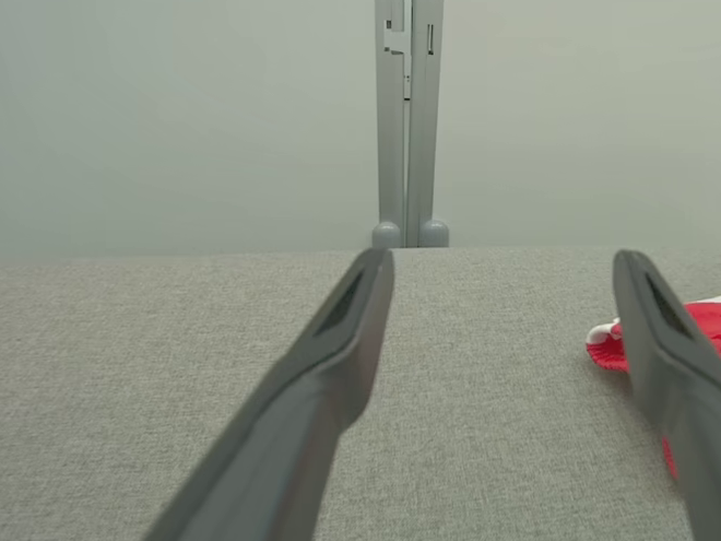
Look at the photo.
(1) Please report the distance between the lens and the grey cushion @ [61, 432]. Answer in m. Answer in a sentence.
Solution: The depth of the grey cushion @ [61, 432] is 0.283 m.
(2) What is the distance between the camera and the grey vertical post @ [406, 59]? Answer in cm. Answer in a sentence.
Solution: The grey vertical post @ [406, 59] has a depth from the camera of 64.5 cm.
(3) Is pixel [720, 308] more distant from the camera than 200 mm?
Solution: Yes.
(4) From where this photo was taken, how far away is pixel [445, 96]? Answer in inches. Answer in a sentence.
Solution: Measured from the camera, pixel [445, 96] is 26.4 in away.
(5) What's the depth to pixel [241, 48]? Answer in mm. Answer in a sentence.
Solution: Pixel [241, 48] appears at a camera distance of 644 mm.
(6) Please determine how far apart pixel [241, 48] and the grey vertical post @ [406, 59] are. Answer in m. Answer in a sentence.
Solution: In the real scene, pixel [241, 48] and the grey vertical post @ [406, 59] are separated by 0.190 m, point to point.
